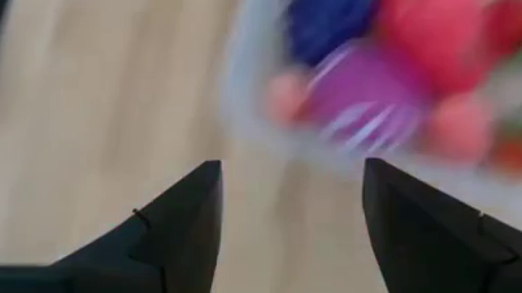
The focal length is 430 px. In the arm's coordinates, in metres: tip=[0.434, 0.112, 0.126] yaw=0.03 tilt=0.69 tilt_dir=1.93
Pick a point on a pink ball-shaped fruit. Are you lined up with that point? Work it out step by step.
Pink ball-shaped fruit: at (461, 122)
Spot straight below the gripper: (330, 204)
Offset right in the picture ~ 0.062 m
Offset up in the picture ~ 0.034 m
Picture right, in the arm's axes = (cos(yaw), sin(yaw)) = (cos(0.03), sin(0.03)) = (1.000, 0.030)
Picture up, in the arm's axes = (-sin(yaw), cos(yaw)) = (-0.030, 1.000)
Move = offset right * picture right + offset up * picture up = 0.062 * (1.000, 0.030) + 0.034 * (-0.030, 1.000) = (0.061, 0.036) m
Goal = tip + move = (0.434, 0.112) + (0.061, 0.036) = (0.495, 0.148) m
Distance to move = sqrt(0.061**2 + 0.036**2) = 0.071 m
Lined up (within 0.02 m)? 0.071 >= 0.02, so no
